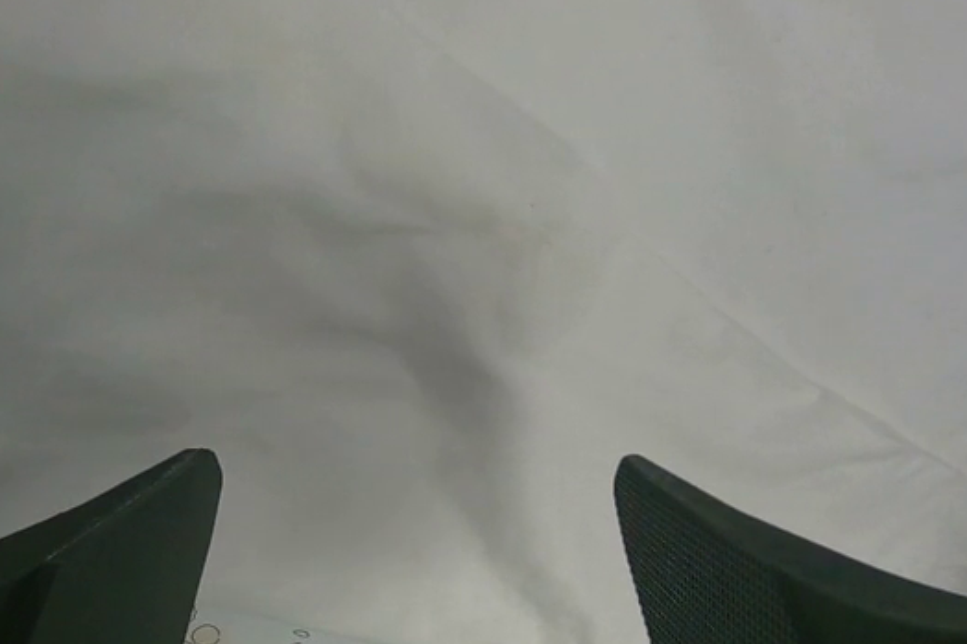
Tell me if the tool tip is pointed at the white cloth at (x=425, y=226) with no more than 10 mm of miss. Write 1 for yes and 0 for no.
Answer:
0
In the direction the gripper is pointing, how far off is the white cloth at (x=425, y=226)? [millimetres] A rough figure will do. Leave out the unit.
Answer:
53
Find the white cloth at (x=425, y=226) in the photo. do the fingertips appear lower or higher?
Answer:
lower
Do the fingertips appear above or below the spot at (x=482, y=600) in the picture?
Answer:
above
